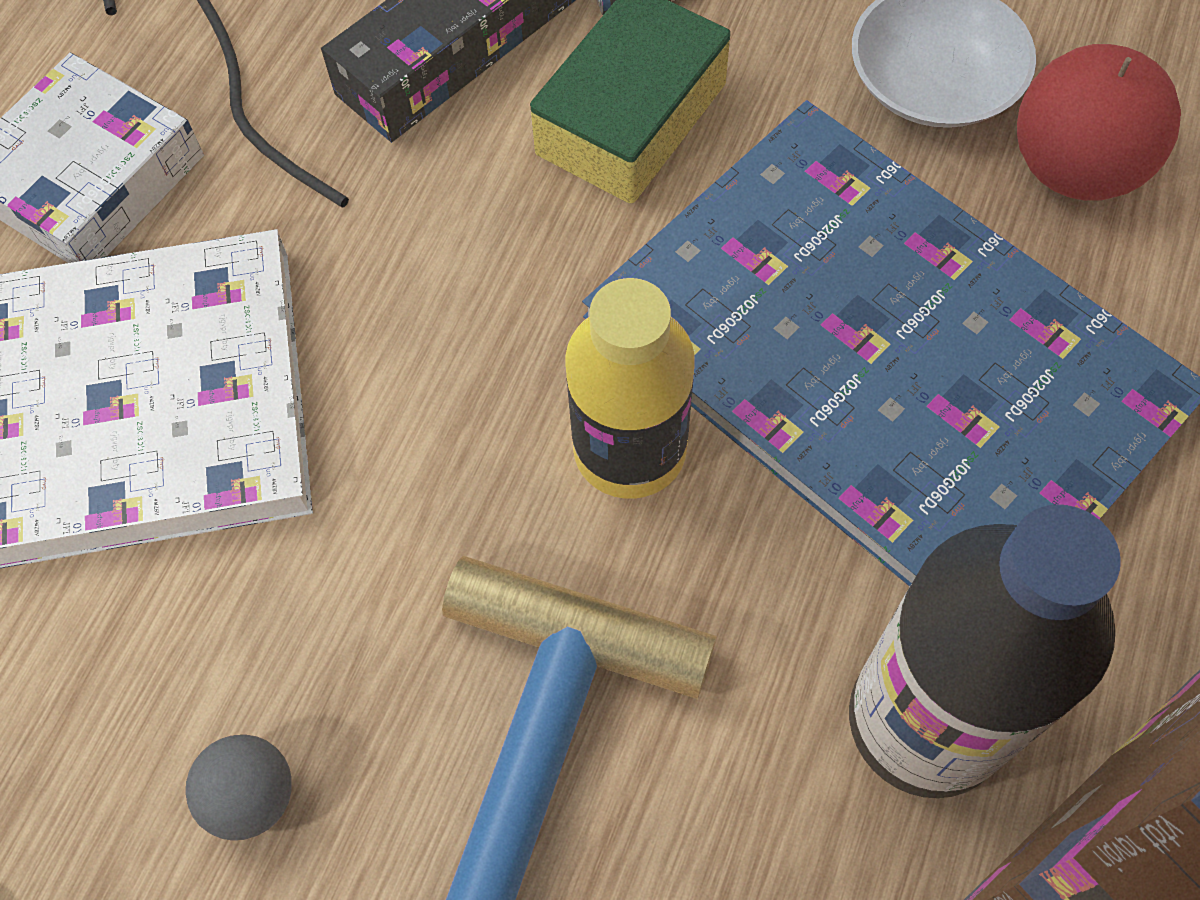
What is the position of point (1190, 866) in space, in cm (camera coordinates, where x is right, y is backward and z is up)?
(13.3, -30.1, -9.4)

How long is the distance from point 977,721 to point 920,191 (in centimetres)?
30.0

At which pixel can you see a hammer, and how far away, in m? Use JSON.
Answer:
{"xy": [552, 700], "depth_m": 0.522}

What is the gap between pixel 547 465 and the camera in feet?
1.945

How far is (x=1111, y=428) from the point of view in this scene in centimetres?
57.9

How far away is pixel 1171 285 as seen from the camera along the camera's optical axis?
626 millimetres

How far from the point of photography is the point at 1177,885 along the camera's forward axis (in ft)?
1.026

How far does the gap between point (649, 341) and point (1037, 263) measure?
0.230m

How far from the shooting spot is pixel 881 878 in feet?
1.690

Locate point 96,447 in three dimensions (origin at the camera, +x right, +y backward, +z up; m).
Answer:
(-0.219, -0.578, 0.001)

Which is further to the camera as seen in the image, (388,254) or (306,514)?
(388,254)

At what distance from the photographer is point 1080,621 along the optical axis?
1.271 feet

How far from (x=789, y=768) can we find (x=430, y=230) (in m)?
0.305

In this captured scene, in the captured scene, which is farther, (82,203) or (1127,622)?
(82,203)

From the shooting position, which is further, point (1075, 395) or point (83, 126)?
point (83, 126)

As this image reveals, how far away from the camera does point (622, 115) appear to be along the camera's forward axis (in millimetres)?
626

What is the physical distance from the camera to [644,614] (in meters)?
0.541

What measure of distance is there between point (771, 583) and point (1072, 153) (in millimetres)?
240

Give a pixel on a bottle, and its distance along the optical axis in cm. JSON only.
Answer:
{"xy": [630, 390], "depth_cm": 50.5}
